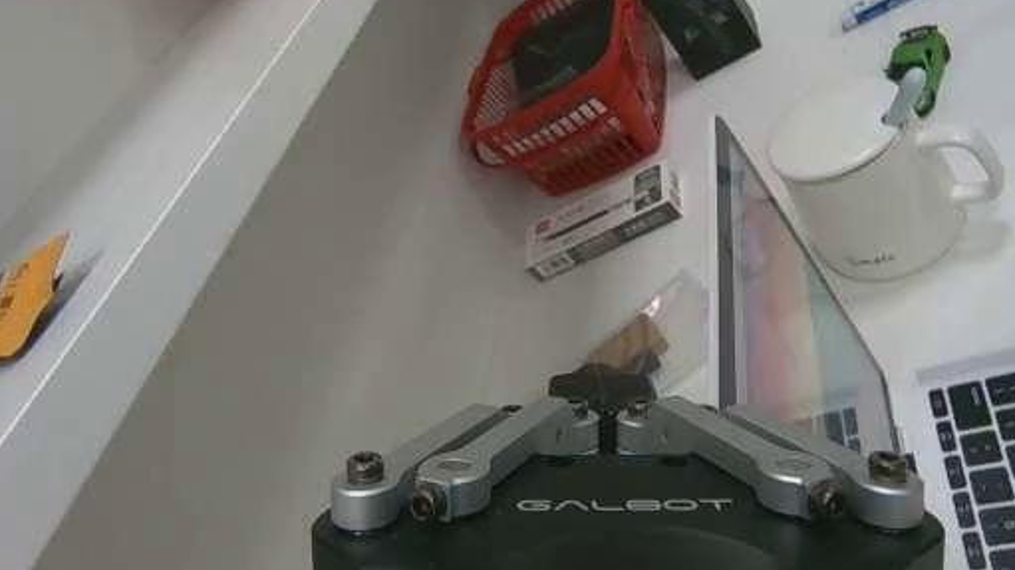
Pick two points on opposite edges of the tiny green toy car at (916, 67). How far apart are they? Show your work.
Actual size ≈ 3.9 cm
Edge pixels: (890, 58), (942, 76)
Size in the image = √((942 - 890)² + (76 - 58)²) = 55 px
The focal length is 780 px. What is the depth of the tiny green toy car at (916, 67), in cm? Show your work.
Depth = focal length · actual size / size in the image = 780 · 3.9 / 55 = 55.3 cm
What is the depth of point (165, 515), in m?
0.398
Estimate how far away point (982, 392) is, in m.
0.387
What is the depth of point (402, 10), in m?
0.759
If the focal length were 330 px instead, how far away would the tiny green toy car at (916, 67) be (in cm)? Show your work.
Depth = focal length · actual size / size in the image = 330 · 3.9 / 55 = 23.4 cm
